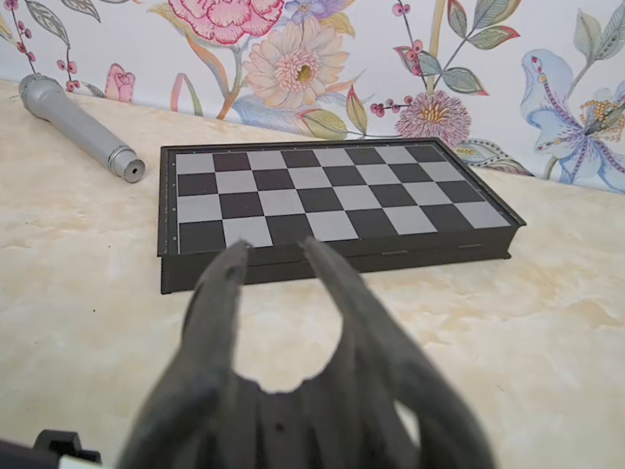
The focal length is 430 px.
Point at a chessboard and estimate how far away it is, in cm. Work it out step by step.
Location: (391, 199)
Opposite edges: (158, 220), (488, 186)
Size in the image = √((488 − 158)² + (220 − 186)²) = 332 px
Real size ≈ 32.2 cm
Depth = focal length × real size / size in the image = 430 × 32.2 / 332 = 41.7 cm
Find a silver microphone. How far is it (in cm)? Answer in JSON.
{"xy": [43, 97], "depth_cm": 51.1}
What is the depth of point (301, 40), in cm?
54.6
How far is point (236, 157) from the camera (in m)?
0.443
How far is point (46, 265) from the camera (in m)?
0.362
